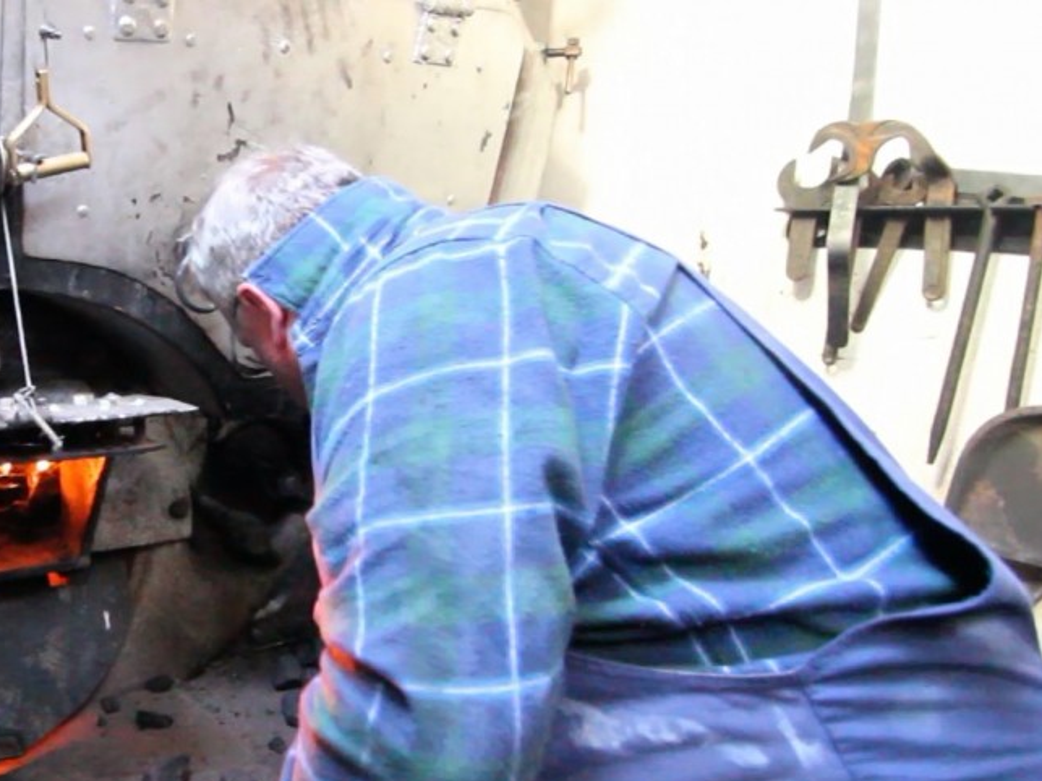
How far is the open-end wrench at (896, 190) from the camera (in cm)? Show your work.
Edge pixels: (909, 159), (860, 332)
Actual size parallel to the image plane ≈ 30.9 cm
Size in the image = sqrt((909 - 860)^2 + (332 - 159)^2) = 180 px
Focal length ≈ 1140 px
Depth = focal length * actual size / size in the image = 1140 * 30.9 / 180 = 195.7 cm
